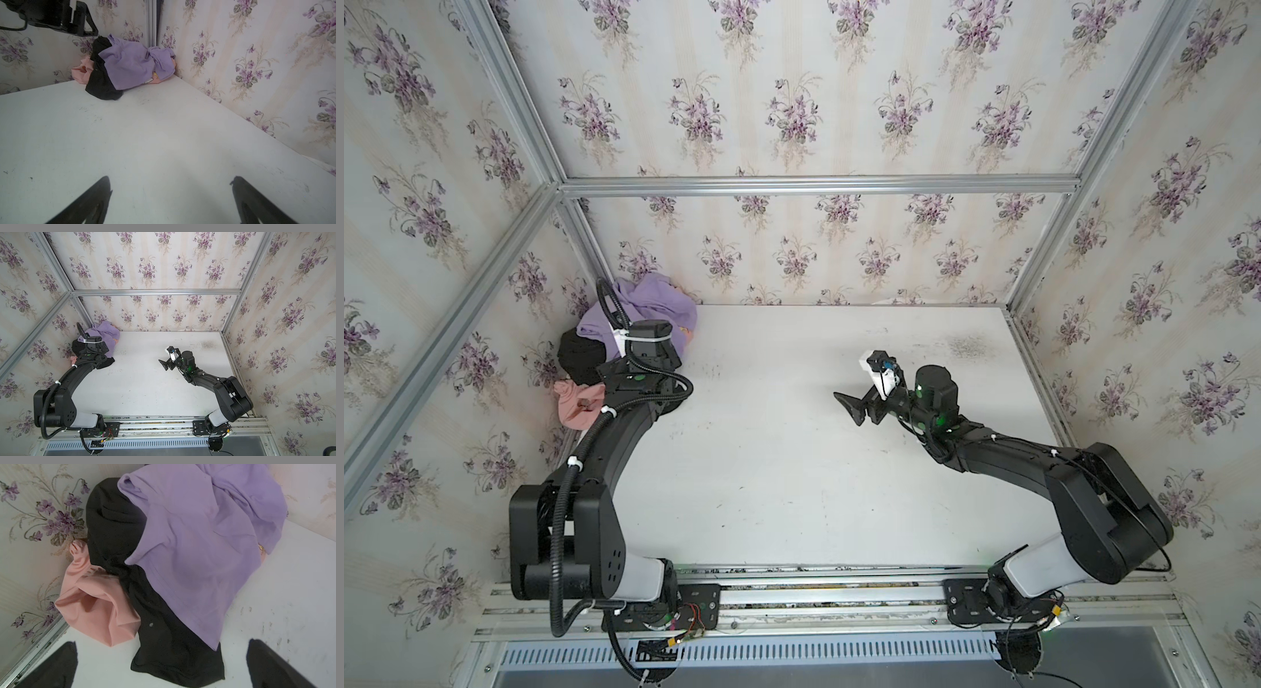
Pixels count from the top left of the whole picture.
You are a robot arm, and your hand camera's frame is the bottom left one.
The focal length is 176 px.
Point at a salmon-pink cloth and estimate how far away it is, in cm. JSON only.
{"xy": [92, 608], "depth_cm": 27.6}
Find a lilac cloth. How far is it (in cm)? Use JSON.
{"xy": [186, 532], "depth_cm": 26.9}
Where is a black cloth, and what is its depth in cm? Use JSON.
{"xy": [160, 640], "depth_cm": 23.1}
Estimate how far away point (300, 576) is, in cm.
31.9
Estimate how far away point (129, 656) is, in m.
0.269
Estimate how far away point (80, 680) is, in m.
0.257
